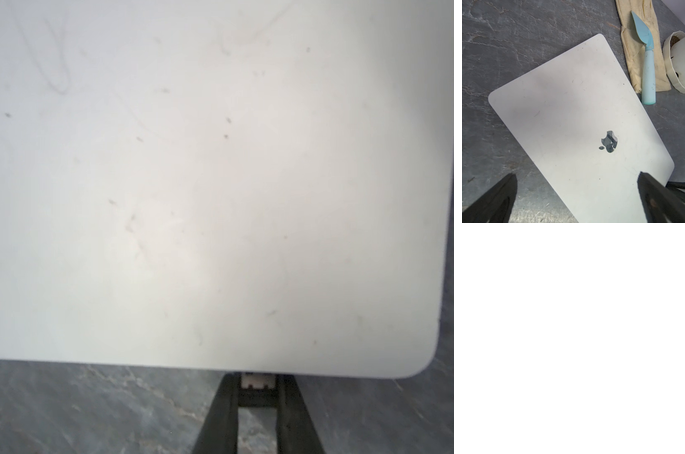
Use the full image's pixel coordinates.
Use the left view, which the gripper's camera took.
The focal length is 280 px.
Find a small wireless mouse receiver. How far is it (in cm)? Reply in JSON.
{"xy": [258, 381], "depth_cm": 9.0}
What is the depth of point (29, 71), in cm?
7.5
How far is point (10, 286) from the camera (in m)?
0.088
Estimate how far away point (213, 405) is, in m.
0.080
